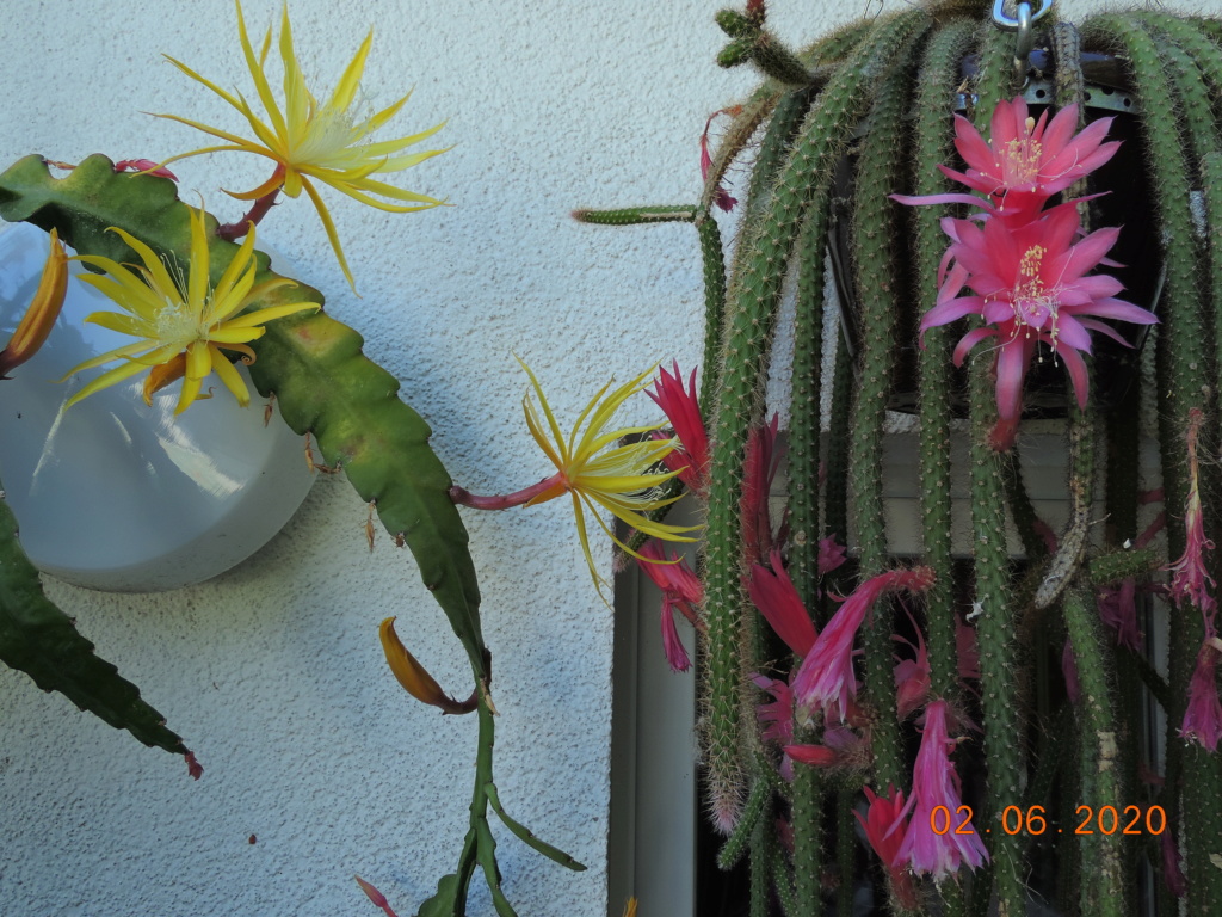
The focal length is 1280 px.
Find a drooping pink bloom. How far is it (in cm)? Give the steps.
Pixel: (1030, 299)
Edge pixels: (1008, 448), (1032, 220)
Size in the image = sqrt((1032 - 1008)**2 + (448 - 220)**2) = 229 px
Real size ~ 8.7 cm
Depth = focal length * real size / size in the image = 1280 * 8.7 / 229 = 48.6 cm
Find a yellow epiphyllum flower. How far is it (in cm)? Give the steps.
Pixel: (181, 317)
Edge pixels: (68, 370), (315, 302)
Size in the image = sqrt((315 - 68)**2 + (370 - 302)**2) = 256 px
Real size ~ 11.2 cm
Depth = focal length * real size / size in the image = 1280 * 11.2 / 256 = 56.0 cm
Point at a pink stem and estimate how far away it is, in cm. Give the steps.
Pixel: (504, 498)
Edge pixels: (451, 499), (562, 478)
Size in the image = sqrt((562 - 451)**2 + (499 - 478)**2) = 113 px
Real size ~ 5.2 cm
Depth = focal length * real size / size in the image = 1280 * 5.2 / 113 = 58.9 cm
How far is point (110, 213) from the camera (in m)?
0.60
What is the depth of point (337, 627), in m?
0.75
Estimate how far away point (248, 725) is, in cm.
75.0
